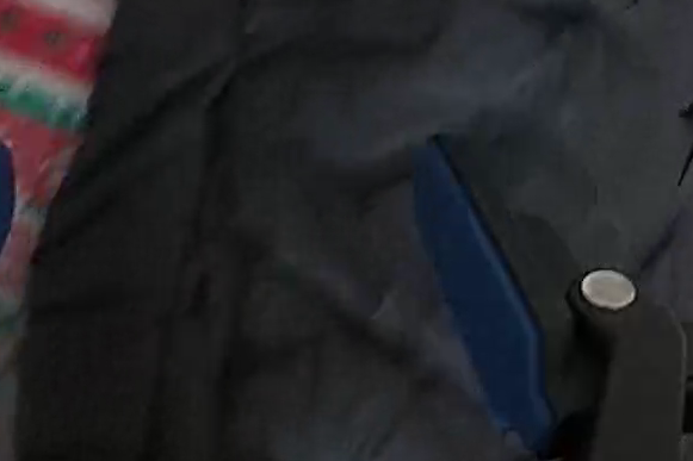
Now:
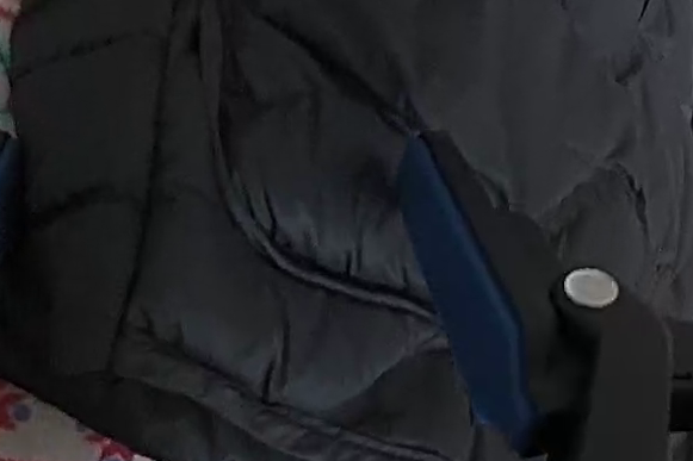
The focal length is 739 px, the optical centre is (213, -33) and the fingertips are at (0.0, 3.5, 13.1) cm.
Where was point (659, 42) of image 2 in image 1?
out of view
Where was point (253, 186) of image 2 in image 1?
[252, 432]
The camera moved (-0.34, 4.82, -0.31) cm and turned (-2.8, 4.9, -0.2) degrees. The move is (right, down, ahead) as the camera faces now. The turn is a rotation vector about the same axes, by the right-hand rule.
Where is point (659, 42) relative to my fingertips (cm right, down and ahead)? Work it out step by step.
Same point in image 1: out of view, so can't triangulate
Depth by eye: about 21.0 cm
Right of the camera: about 14.7 cm
Down from the camera: about 2.5 cm
From the fingertips = (right, down, depth) - fingertips = (14.7, 2.5, 21.0) - (0.0, 3.5, 13.1) = (14.7, -1.0, 7.9) cm
Between the fingers? no
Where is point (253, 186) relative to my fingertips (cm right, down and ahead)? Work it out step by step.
Same point in image 1: (252, 432)
Lens distortion: too large to triangulate
Depth by eye: about 11.6 cm
Right of the camera: about 0.6 cm
Down from the camera: about 3.6 cm
From the fingertips = (right, down, depth) - fingertips = (0.6, 3.6, 11.6) - (0.0, 3.5, 13.1) = (0.6, 0.1, -1.5) cm
Between the fingers? yes
